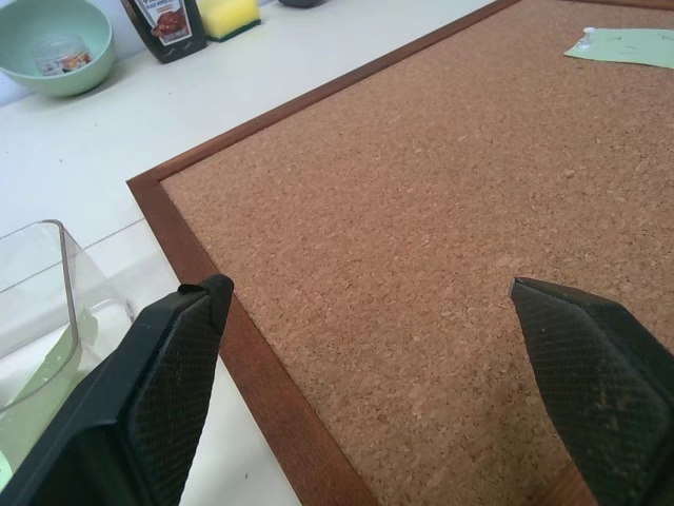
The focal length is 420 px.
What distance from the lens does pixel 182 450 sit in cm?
7.4

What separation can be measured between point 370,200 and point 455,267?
0.206 ft

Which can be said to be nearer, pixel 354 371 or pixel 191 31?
pixel 354 371

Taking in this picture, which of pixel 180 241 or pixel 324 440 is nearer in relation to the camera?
pixel 324 440

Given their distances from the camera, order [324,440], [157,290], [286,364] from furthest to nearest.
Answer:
[157,290]
[286,364]
[324,440]

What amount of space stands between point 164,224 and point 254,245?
2.56 inches

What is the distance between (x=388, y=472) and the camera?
121 mm

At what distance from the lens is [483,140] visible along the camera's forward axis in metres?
0.230

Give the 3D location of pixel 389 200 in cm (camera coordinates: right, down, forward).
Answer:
(2.6, -2.8, 21.0)

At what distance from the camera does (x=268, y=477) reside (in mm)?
133

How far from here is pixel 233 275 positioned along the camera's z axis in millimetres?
195

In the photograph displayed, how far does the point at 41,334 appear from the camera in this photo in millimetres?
206

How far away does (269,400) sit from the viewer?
14.5 cm

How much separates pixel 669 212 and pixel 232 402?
19.0cm

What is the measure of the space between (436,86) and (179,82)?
0.960 feet

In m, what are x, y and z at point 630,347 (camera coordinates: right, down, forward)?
(0.047, 0.015, 0.066)

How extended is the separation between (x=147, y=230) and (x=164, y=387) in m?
0.208

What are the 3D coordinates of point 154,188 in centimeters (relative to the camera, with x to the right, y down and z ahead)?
(-11.9, -4.4, 26.8)

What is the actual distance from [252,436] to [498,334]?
0.093 meters

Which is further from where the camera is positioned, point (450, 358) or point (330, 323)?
point (330, 323)

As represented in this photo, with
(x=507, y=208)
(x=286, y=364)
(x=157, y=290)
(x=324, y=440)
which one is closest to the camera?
(x=324, y=440)

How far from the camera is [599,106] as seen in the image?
23.0 cm

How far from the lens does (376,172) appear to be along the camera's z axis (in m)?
0.229
